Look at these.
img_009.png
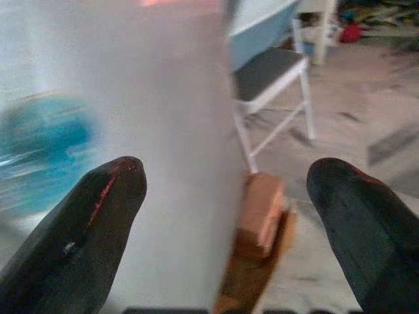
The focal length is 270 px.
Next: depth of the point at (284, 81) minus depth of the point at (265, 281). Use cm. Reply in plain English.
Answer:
Relative to the camera, the point at (284, 81) is deeper than the point at (265, 281) by 12.8 centimeters.
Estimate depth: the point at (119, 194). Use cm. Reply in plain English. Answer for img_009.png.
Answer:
The point at (119, 194) sits 7.8 centimeters from the camera.
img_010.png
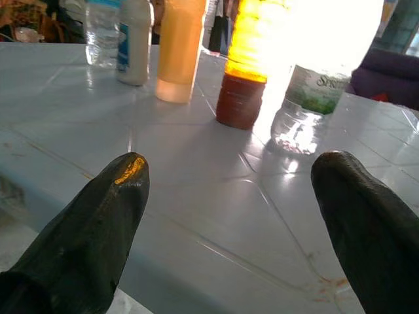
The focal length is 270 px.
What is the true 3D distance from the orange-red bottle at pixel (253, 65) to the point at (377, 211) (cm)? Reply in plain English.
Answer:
The distance separating the orange-red bottle at pixel (253, 65) and the point at (377, 211) is roughly 28.7 centimeters.
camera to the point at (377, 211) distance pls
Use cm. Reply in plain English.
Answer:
The point at (377, 211) lies at roughly 6.6 centimeters from the camera.
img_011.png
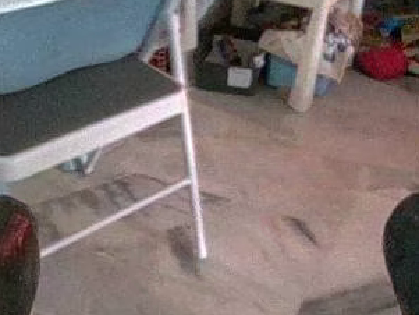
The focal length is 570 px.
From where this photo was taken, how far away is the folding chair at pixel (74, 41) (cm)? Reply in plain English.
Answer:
From the lens, the folding chair at pixel (74, 41) is about 87.2 centimeters away.
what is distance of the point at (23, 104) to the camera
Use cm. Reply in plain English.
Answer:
The depth of the point at (23, 104) is 84.9 centimeters.
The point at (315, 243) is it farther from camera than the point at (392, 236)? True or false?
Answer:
True.
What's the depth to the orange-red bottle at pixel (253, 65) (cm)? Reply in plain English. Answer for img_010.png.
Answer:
In camera coordinates, the orange-red bottle at pixel (253, 65) has a depth of 32.5 centimeters.
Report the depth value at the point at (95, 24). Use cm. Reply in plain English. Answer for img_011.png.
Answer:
In camera coordinates, the point at (95, 24) has a depth of 87.2 centimeters.
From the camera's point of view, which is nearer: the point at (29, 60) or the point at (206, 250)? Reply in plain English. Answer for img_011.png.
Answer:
Measured from the camera, the closer of the point at (29, 60) and the point at (206, 250) is the point at (29, 60).
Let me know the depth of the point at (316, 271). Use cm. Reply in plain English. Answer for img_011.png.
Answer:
Looking through the camera, the point at (316, 271) is about 113.7 centimeters away.
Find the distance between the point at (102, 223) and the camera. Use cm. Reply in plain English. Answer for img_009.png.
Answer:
Seen from the camera, the point at (102, 223) lies at a depth of 6.7 centimeters.
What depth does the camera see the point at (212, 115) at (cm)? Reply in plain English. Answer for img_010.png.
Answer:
The distance between the lens and the point at (212, 115) is 37.8 centimeters.
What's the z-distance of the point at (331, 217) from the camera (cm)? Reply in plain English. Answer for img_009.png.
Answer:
The scene depth at the point at (331, 217) is 8.7 centimeters.
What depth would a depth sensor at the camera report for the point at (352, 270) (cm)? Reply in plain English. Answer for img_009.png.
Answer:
In camera coordinates, the point at (352, 270) has a depth of 7.6 centimeters.
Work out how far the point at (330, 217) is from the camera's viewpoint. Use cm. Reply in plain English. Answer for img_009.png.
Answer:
Judging by eye, the point at (330, 217) is 8.8 centimeters from the camera.
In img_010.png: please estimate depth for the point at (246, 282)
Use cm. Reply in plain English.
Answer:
The distance from the camera to the point at (246, 282) is 15.2 centimeters.
